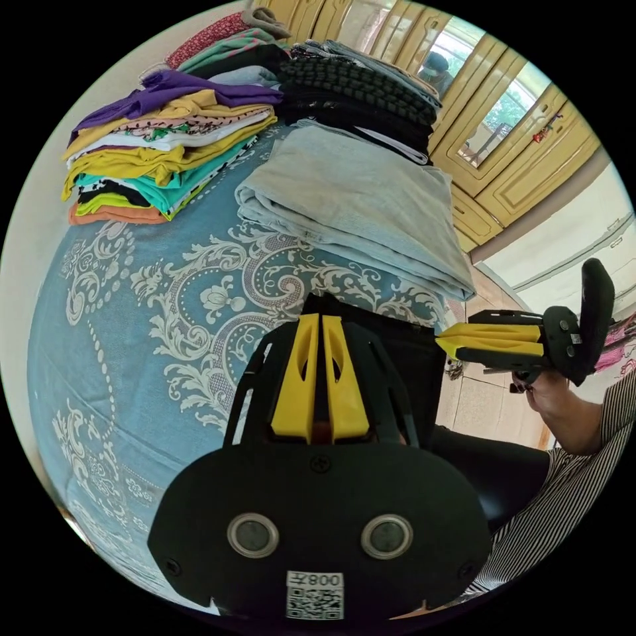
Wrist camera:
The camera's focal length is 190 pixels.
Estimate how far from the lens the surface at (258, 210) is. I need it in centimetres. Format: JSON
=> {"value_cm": 22.9}
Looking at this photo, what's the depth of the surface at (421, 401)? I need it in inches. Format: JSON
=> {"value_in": 10.5}
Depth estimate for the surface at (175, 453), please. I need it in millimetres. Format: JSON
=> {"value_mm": 188}
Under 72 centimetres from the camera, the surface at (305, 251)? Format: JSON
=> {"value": true}
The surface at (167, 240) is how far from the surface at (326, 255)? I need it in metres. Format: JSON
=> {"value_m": 0.297}
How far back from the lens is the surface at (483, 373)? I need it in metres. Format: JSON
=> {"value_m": 1.141}
